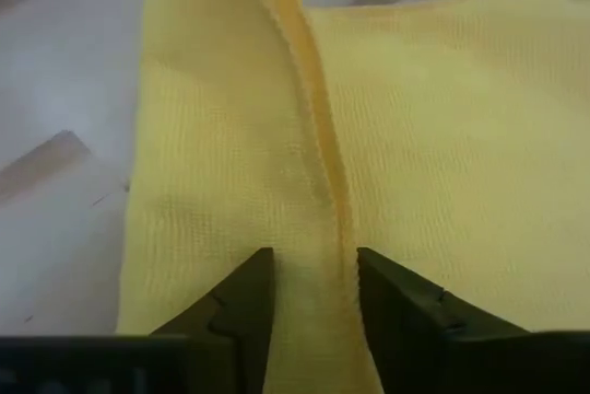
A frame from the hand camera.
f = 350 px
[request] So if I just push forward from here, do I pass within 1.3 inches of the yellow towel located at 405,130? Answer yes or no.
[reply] No
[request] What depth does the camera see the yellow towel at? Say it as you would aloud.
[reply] Five inches
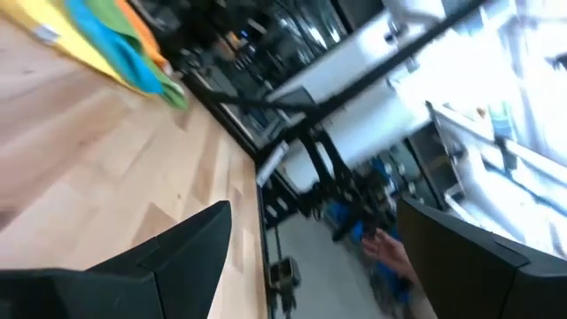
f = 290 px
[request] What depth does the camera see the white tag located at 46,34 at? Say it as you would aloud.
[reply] Thirteen inches
